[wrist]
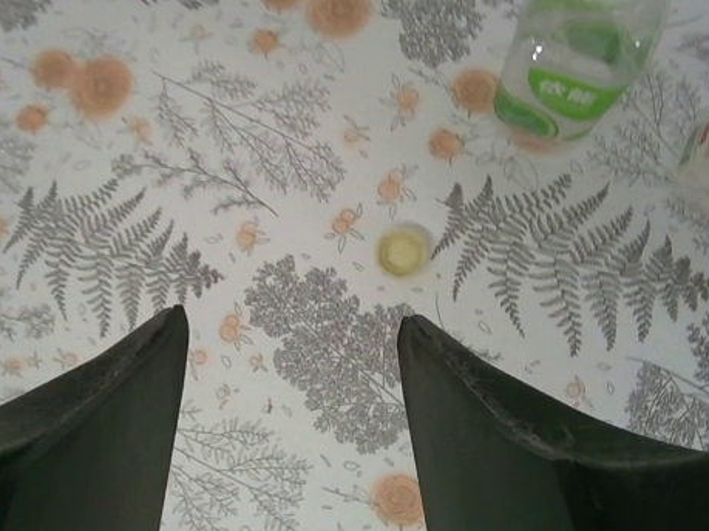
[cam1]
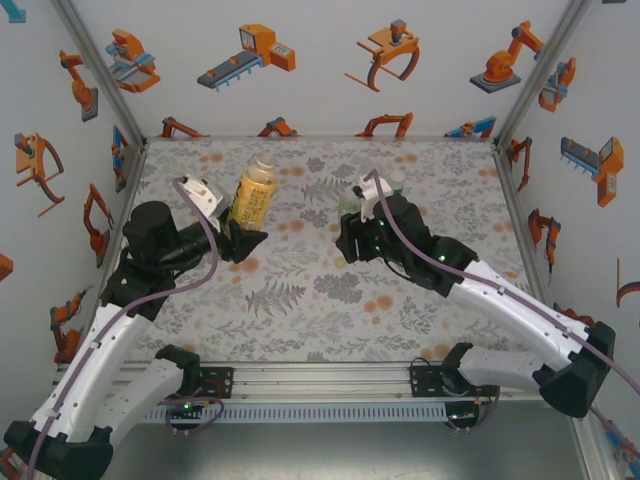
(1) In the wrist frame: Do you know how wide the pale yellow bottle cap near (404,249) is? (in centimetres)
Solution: 2.9
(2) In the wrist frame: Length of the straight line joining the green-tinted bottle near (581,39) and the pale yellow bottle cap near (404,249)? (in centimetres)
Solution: 15.5
